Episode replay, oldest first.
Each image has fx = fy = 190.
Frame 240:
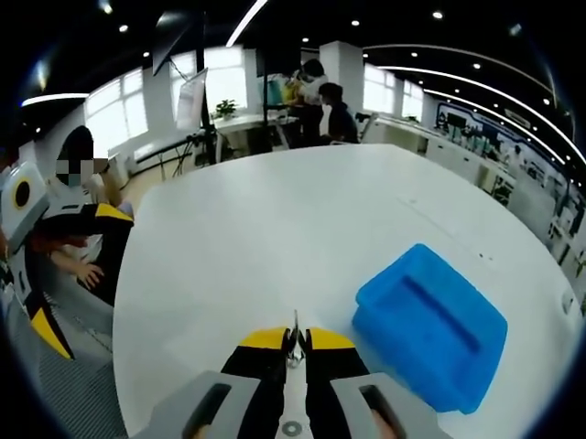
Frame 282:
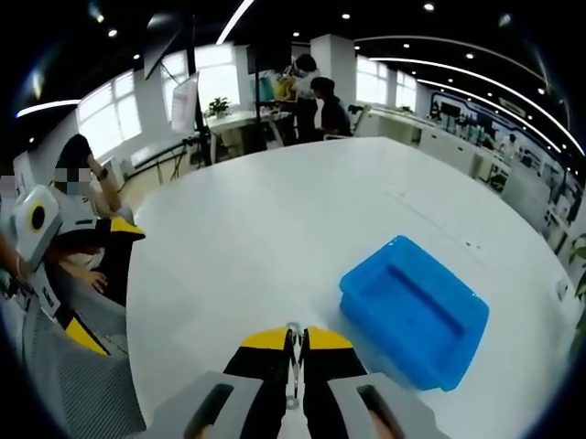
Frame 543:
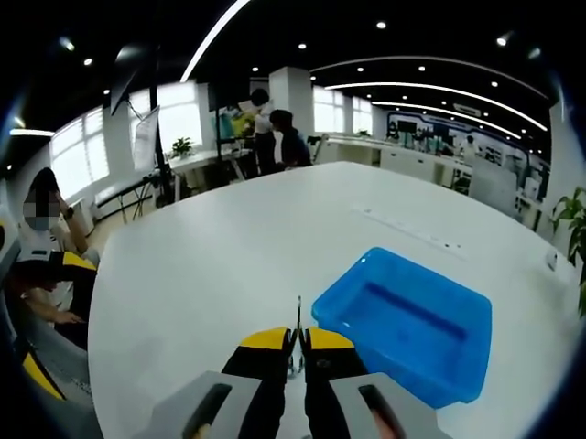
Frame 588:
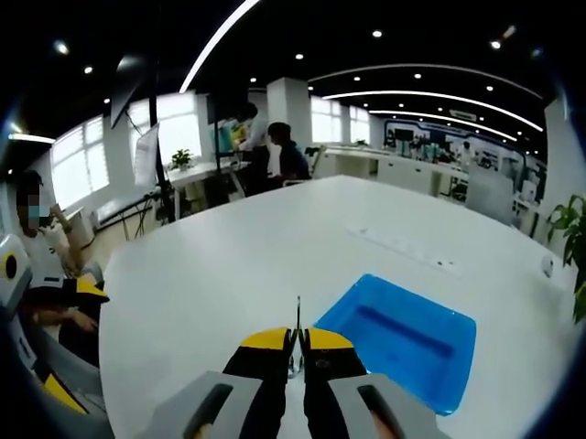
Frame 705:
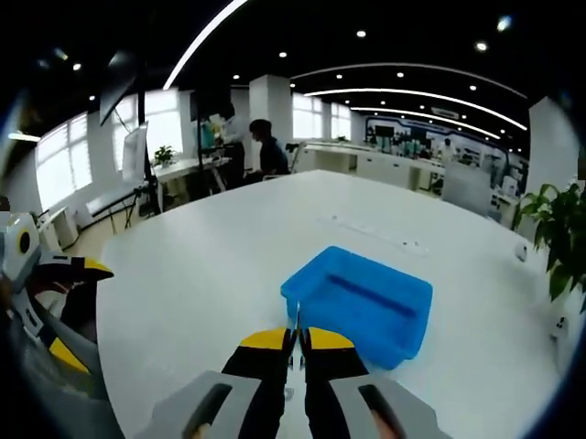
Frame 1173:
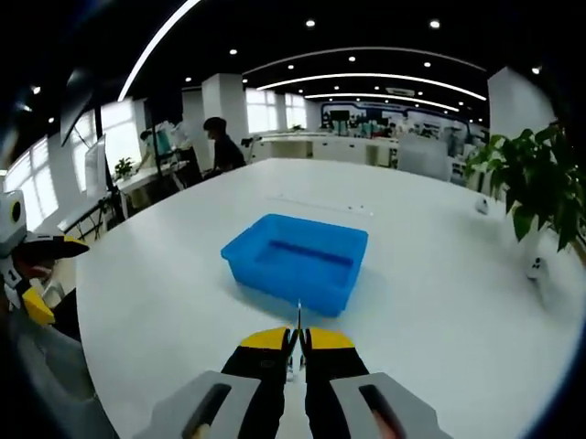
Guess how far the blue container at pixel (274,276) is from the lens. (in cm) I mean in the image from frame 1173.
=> approximately 21.1 cm
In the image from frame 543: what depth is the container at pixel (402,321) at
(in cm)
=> approximately 17.5 cm
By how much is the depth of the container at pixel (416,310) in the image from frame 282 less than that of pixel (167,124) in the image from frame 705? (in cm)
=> 283.9 cm
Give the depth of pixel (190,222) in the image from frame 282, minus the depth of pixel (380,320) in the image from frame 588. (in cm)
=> 13.0 cm
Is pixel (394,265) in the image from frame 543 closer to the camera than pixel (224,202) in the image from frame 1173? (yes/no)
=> yes
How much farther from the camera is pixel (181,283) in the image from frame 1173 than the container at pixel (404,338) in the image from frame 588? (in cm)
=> 6.7 cm
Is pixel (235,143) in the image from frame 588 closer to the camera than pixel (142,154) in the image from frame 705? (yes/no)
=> no
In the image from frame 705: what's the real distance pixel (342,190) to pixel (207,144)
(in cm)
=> approximately 134.5 cm
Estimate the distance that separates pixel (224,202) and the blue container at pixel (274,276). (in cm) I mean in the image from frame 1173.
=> approximately 39.4 cm
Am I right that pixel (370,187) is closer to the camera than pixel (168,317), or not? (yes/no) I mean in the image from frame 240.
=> no
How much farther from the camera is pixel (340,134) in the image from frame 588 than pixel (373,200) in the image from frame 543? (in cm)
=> 473.6 cm
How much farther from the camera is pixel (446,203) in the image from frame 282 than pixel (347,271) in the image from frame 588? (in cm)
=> 6.2 cm
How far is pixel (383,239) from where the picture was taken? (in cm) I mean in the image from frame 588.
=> approximately 41.2 cm
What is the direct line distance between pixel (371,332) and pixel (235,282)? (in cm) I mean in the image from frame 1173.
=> approximately 19.0 cm
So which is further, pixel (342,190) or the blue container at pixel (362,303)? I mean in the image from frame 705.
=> pixel (342,190)
